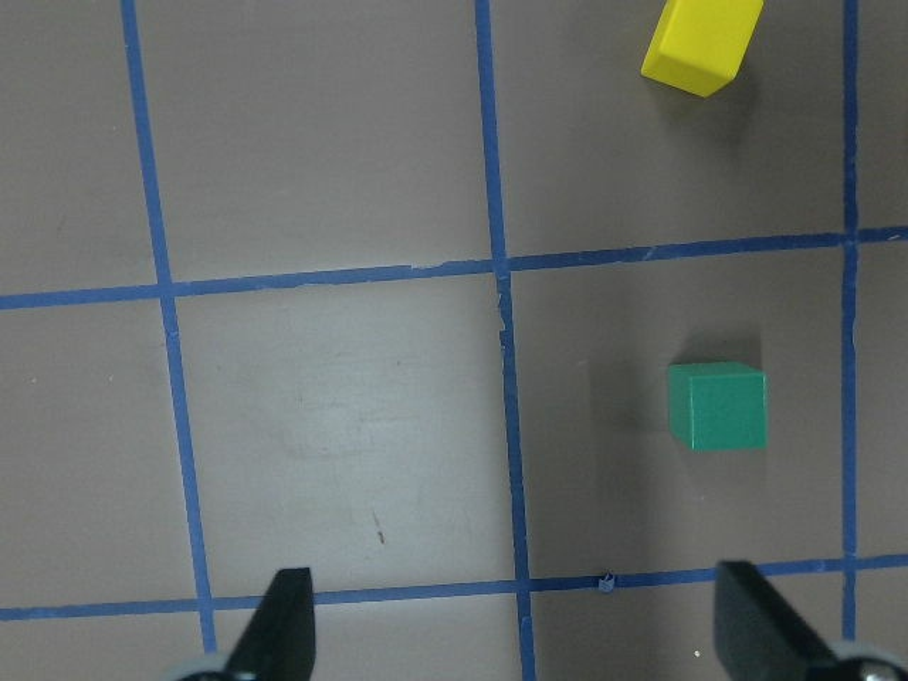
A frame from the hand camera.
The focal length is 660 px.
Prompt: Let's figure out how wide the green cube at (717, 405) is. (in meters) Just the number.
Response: 0.062

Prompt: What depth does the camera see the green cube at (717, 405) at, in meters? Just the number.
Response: 0.417

